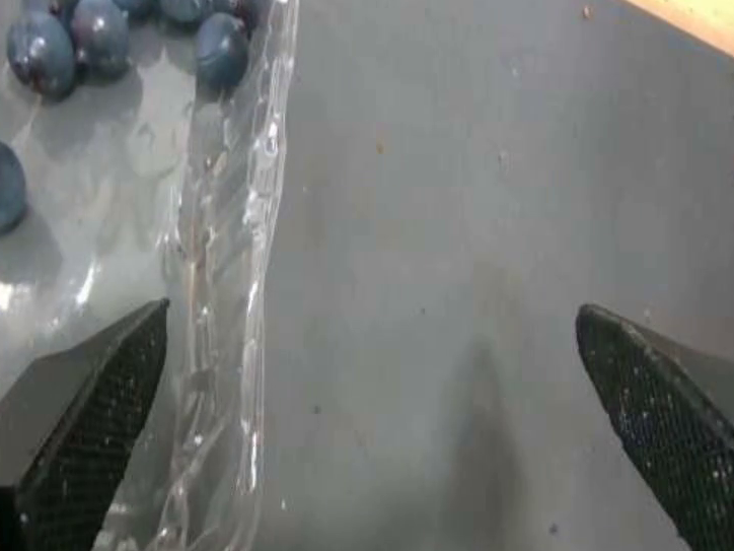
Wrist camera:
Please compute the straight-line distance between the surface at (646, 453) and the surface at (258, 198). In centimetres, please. 12.0 centimetres.
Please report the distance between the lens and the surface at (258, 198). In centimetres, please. 16.2 centimetres.
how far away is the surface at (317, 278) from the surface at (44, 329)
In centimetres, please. 7.7 centimetres.
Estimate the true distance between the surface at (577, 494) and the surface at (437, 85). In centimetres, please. 13.4 centimetres.
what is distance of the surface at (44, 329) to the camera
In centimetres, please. 12.4 centimetres.
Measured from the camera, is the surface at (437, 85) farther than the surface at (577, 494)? Yep.
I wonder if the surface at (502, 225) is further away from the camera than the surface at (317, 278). Yep.
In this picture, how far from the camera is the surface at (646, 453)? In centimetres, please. 9.9 centimetres.
